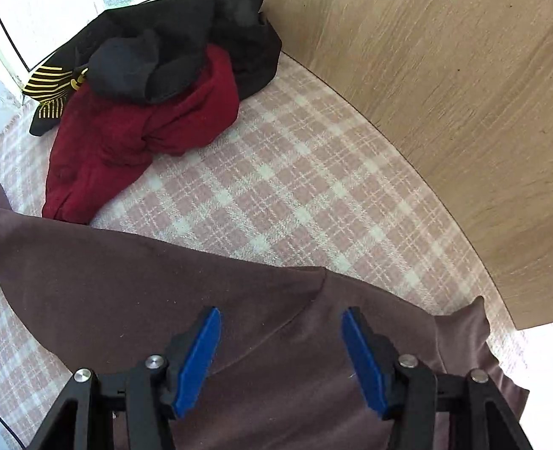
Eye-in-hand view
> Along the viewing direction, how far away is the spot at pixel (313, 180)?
227 mm
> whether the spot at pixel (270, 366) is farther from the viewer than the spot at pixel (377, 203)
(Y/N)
N
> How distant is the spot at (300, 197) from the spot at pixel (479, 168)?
175 mm
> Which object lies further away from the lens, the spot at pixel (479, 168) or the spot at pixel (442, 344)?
The spot at pixel (479, 168)
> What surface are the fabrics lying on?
They are lying on a flat surface with a pinkish-beige and pale checked pattern.
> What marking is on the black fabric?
Yellow stripes
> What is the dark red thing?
A crumpled piece of fabric
